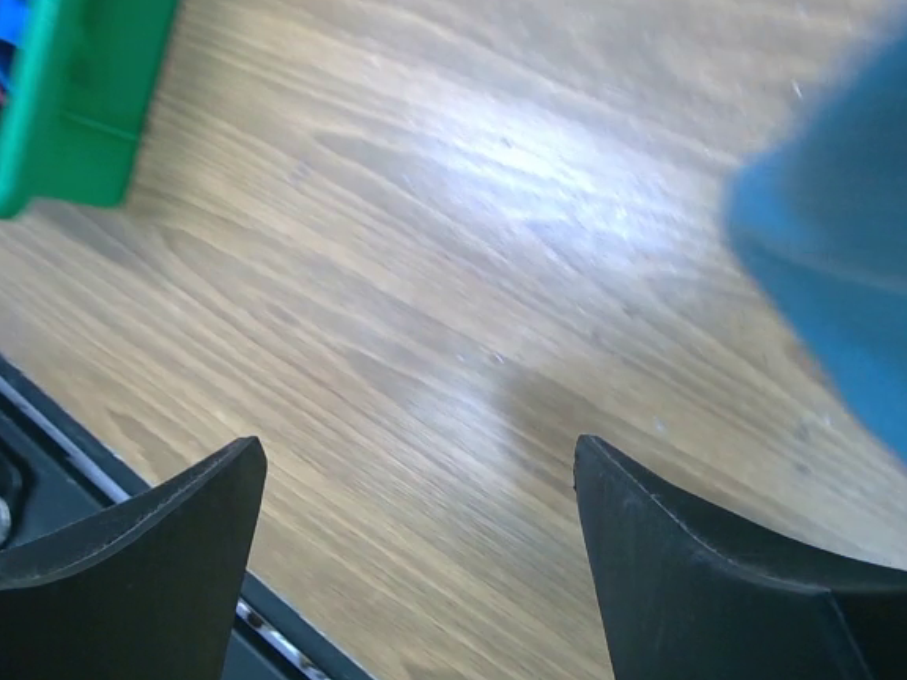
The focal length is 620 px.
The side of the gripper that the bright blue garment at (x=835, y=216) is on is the right.
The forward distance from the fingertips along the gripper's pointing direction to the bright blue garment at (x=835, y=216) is 7 cm.
